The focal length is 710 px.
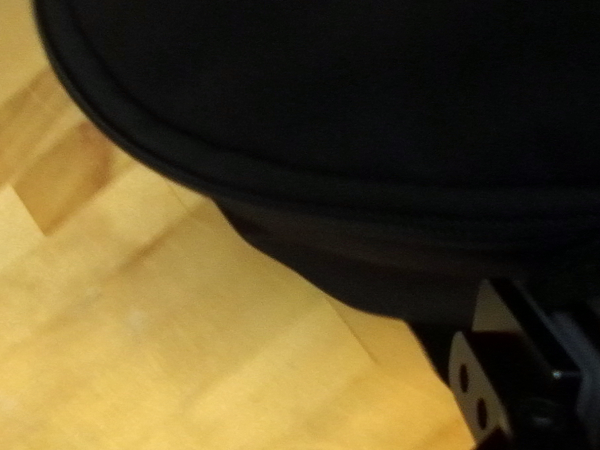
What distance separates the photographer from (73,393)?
0.250 m

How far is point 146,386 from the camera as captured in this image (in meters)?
0.248

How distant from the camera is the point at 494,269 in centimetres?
15.3

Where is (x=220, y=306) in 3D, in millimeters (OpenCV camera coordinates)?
(-29, 29, 251)

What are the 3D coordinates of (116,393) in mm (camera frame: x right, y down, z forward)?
(-67, 61, 249)

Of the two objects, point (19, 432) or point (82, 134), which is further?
point (82, 134)

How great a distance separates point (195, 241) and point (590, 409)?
16.2 centimetres

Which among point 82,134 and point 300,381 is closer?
point 300,381

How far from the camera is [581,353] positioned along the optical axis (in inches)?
5.10

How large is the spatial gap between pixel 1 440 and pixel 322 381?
12.2 cm

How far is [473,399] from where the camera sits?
0.141m

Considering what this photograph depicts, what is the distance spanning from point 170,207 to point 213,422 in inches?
3.16

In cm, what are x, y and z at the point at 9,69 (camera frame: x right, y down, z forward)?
(-11.8, -6.3, 28.3)

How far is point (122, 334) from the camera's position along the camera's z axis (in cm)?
25.3

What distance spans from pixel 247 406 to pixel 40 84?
151 mm

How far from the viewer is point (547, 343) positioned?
5.14 inches

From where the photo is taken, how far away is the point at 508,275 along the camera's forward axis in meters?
0.153

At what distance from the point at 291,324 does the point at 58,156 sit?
0.370ft

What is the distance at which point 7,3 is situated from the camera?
0.289 meters
